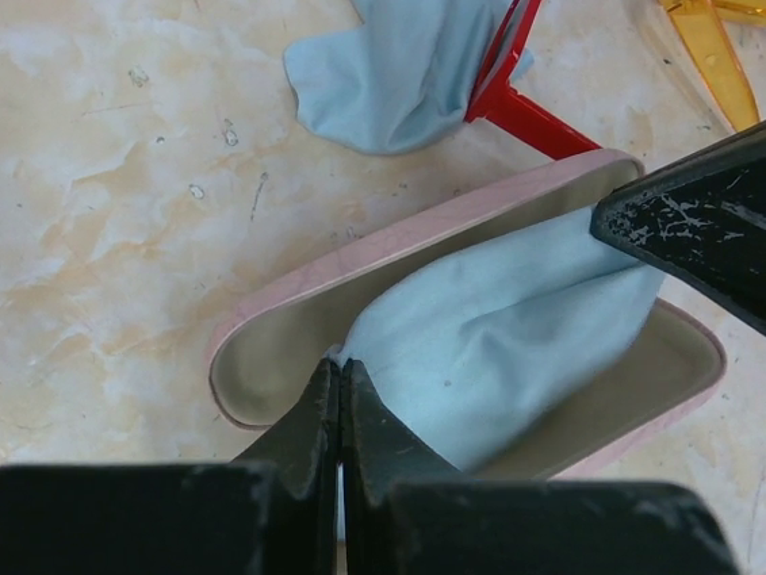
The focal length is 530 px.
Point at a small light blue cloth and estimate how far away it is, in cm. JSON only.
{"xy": [382, 88], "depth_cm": 19.5}
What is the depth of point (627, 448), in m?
0.162
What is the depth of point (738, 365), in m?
0.227
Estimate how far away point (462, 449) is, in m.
0.162
